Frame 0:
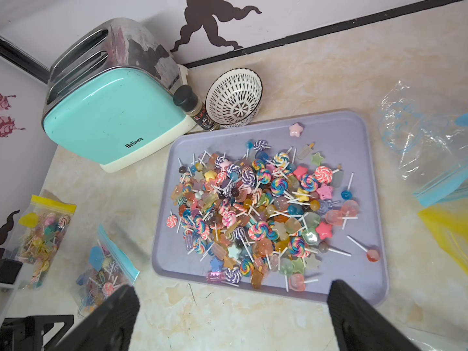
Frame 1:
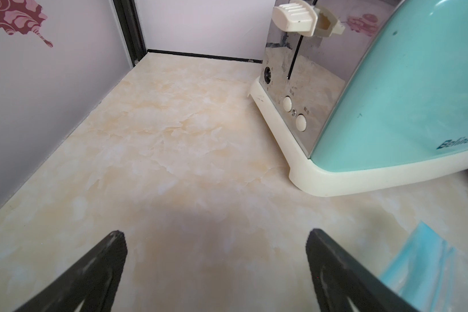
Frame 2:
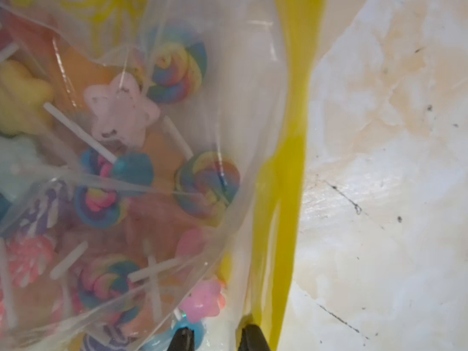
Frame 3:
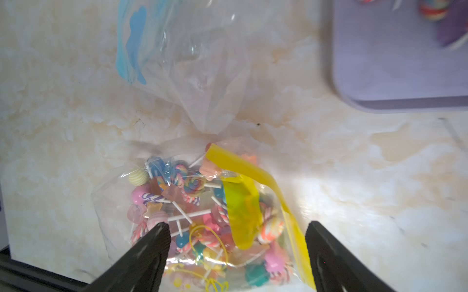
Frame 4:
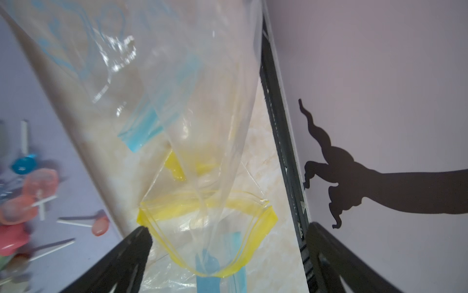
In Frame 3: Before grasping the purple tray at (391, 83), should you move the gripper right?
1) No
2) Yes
2
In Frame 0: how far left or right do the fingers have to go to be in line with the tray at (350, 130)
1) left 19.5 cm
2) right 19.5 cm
2
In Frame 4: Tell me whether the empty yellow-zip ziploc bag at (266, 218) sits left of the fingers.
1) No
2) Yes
1
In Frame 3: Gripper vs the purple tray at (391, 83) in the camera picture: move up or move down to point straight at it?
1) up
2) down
1
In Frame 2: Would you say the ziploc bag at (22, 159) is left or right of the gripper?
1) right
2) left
2
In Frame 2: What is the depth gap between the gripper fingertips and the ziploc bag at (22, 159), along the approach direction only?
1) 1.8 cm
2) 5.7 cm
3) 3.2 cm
3
